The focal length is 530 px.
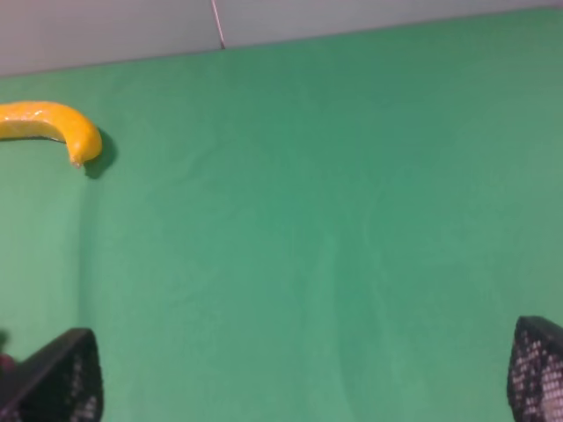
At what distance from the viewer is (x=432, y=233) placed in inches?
17.79

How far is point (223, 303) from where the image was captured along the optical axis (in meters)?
0.424

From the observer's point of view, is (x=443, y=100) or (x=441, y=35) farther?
(x=441, y=35)

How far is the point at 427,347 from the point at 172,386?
18.5cm

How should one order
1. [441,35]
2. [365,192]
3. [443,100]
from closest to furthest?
[365,192] < [443,100] < [441,35]

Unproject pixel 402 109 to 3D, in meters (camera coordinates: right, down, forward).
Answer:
(0.130, -0.112, 0.563)

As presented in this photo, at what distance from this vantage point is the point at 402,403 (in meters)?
0.360

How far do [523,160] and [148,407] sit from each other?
15.34 inches

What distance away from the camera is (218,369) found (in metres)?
0.388

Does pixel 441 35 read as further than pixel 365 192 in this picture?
Yes

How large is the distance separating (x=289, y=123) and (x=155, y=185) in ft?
0.512

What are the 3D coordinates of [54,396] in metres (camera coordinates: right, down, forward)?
(-0.039, 0.031, 0.092)

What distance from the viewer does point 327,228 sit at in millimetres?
465

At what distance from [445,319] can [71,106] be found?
1.527 feet

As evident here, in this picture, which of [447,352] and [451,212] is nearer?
[447,352]

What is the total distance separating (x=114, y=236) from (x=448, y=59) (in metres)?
0.419

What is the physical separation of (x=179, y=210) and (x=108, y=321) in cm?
12.1

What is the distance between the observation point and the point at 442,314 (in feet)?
1.316

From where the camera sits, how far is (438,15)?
25.98 inches

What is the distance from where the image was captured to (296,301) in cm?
41.9

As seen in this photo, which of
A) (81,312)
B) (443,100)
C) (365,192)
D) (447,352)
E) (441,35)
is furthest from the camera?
(441,35)

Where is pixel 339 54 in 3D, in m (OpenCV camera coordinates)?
(0.072, -0.192, 0.639)

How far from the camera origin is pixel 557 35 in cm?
62.5
